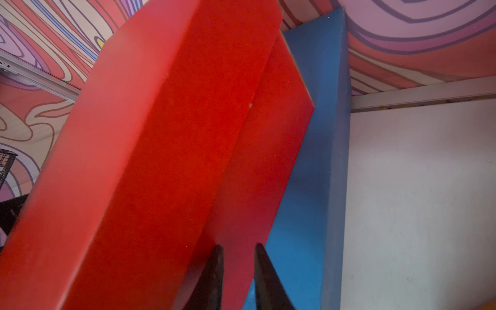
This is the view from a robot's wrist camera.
**If this image were rotated a full 360 degrees, on which side of the red shoebox at (147,147) would the blue shoebox at (316,161) be, right or left?**
right

**Seen from the camera, is the motion left or right when the hand shifts sideways from where the blue shoebox at (316,161) is to where the red shoebox at (147,147) is?**
left

**Would `dist(the blue shoebox at (316,161)) < dist(the red shoebox at (147,147))` evaluate to true, with dist measured from the camera?**
no

